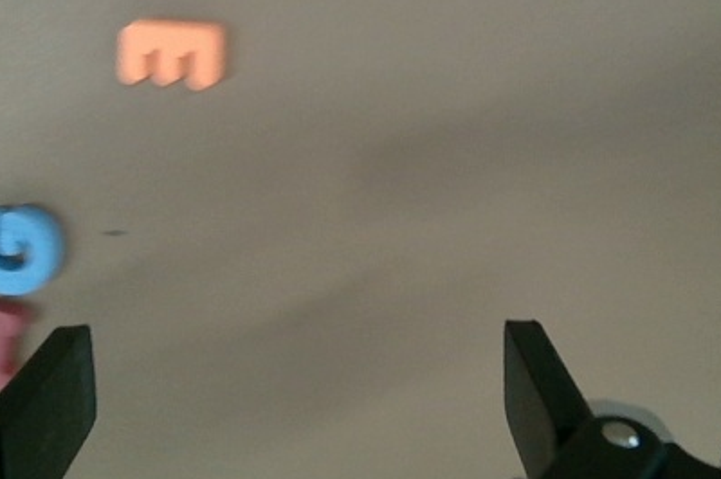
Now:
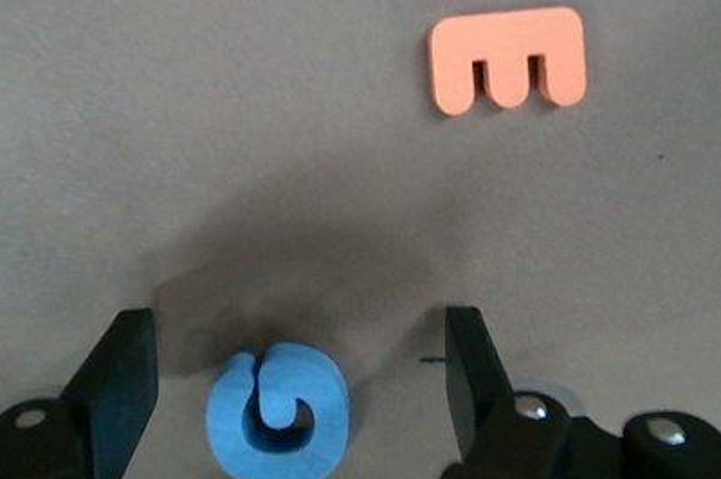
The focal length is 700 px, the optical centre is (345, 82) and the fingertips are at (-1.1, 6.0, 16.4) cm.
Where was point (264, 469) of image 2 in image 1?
out of view
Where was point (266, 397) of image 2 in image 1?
[1, 234]
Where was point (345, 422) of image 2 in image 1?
[55, 260]
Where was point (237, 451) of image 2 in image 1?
out of view
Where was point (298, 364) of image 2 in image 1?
[29, 219]
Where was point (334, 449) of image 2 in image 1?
[45, 274]
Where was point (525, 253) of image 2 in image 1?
[160, 175]
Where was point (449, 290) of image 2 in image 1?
[120, 193]
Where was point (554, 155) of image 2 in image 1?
[195, 119]
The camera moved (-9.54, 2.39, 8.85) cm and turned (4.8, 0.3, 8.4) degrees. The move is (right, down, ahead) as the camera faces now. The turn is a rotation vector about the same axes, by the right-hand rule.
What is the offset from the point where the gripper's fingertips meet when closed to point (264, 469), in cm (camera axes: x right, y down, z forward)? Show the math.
Match in image 1: out of view, so can't triangulate
Depth ≈ 15.1 cm
Right of the camera = (x - centre x) · depth / focal length = (264 - 345) · 15.1 / 700 = -1.7 cm
Down from the camera = (y - centre y) · depth / focal length = (469 - 82) · 15.1 / 700 = 8.3 cm
From the fingertips = (right, down, depth) - fingertips = (-1.7, 8.3, 15.1) - (-1.1, 6.0, 16.4) = (-0.6, 2.3, -1.3) cm
Between the fingers? no
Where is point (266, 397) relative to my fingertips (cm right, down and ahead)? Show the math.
Match in image 1: (1, 234)
Lens distortion: small
Corrected for the turn = (1, 234) rotated by (-4.8, -0.3, -8.4) degrees = (19, 348)
Shift in x = 19 - 266 = -247 px
Pixels from centre = 19 - 345 = -326 px
Depth = (focal length · move right - pixels from centre · move ahead) / shift = (700 · (-9.54) - (-326) · 8.85) / (-247) = (-6678 - (-2885.1)) / (-247) = -3792.9 / (-247) = 15.4 cm
Right of the camera = (x - centre x) · depth / focal length = (266 - 345) · 15.4 / 700 = -1.7 cm
Down from the camera = (y - centre y) · depth / focal length = (397 - 82) · 15.4 / 700 = 6.9 cm
From the fingertips = (right, down, depth) - fingertips = (-1.7, 6.9, 15.4) - (-1.1, 6.0, 16.4) = (-0.6, 0.9, -1.0) cm
Between the fingers? yes
